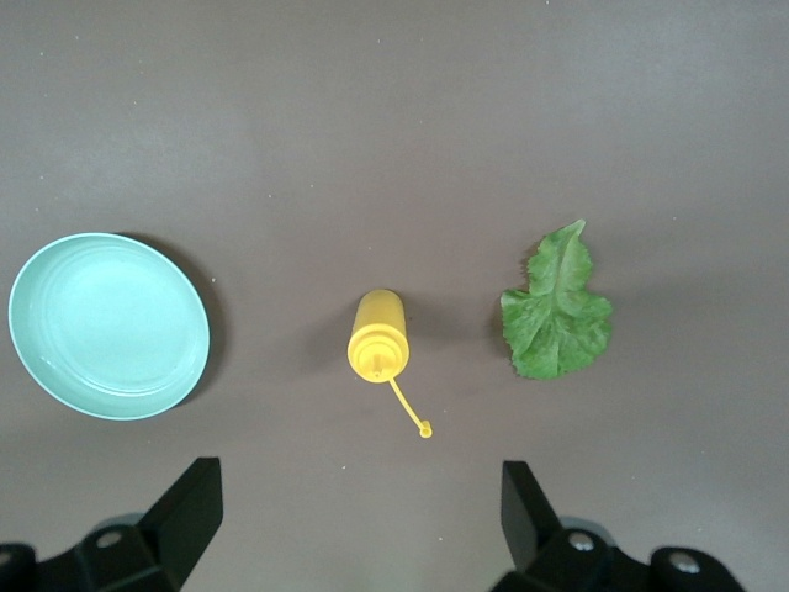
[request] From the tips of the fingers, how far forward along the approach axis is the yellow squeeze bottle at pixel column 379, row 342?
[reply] The yellow squeeze bottle at pixel column 379, row 342 is 19.5 centimeters ahead.
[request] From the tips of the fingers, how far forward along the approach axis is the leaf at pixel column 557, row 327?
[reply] The leaf at pixel column 557, row 327 is 33.7 centimeters ahead.
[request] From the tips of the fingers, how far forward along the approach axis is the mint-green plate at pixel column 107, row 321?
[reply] The mint-green plate at pixel column 107, row 321 is 33.6 centimeters ahead.
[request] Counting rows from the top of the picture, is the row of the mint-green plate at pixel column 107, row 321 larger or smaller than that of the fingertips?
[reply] The row number is smaller for the mint-green plate at pixel column 107, row 321.
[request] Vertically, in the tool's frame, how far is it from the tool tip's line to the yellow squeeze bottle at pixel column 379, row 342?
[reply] The yellow squeeze bottle at pixel column 379, row 342 is 0.4 centimeters up.
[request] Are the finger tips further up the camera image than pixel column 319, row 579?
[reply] Yes.
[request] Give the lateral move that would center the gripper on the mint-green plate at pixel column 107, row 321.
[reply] About 28.9 centimeters left, I think.
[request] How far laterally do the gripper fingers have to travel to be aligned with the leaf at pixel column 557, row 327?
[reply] Maybe 18.3 centimeters right.
